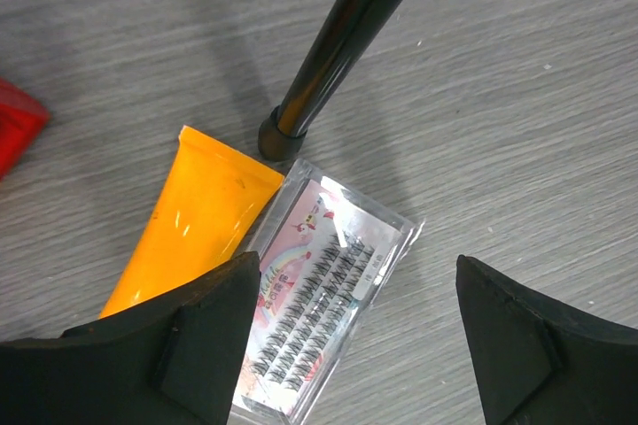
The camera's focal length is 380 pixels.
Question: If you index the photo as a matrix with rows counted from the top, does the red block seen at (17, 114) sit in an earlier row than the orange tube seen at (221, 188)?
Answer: Yes

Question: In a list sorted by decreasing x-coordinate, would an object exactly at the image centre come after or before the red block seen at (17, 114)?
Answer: Before

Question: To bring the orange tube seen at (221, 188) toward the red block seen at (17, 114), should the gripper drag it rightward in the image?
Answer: No

